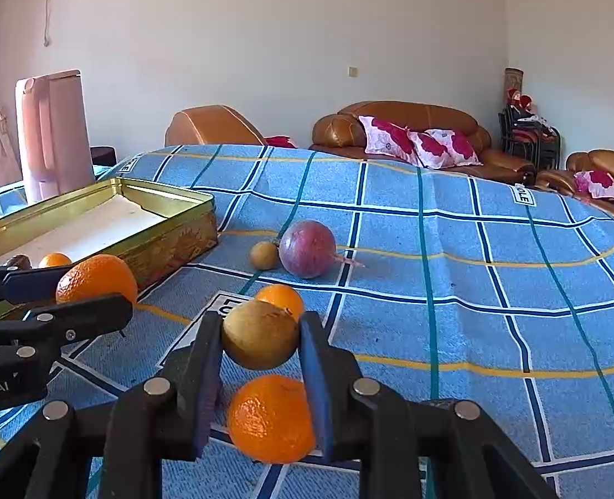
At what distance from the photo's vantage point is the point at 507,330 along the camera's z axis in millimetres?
237

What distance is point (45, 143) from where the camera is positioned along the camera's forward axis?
36.8 centimetres

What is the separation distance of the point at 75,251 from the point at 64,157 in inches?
9.27

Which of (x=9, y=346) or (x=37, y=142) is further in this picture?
(x=37, y=142)

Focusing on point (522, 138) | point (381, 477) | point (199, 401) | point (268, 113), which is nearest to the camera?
point (381, 477)

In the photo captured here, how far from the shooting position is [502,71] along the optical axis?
3.424m

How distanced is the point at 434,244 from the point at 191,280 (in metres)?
0.254

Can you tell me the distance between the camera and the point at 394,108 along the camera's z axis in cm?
276.7

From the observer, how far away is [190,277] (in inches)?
11.48

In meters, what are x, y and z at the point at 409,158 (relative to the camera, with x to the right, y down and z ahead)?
(0.777, -0.657, 2.383)

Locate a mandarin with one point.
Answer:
[271,418]

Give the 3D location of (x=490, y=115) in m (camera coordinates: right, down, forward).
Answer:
(2.342, -1.594, 3.547)

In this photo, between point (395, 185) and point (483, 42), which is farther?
point (483, 42)

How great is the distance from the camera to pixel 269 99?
252.1 cm

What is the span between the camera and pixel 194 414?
0.069 meters

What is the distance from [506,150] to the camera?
11.005 ft

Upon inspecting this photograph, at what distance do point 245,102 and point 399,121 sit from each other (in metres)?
1.321

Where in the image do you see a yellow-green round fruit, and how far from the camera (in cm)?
(259, 334), 10.5 cm

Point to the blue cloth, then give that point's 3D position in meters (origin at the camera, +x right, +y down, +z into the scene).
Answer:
[502, 295], at (0.184, 0.044, 0.279)

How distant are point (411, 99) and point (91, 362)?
3.455 meters
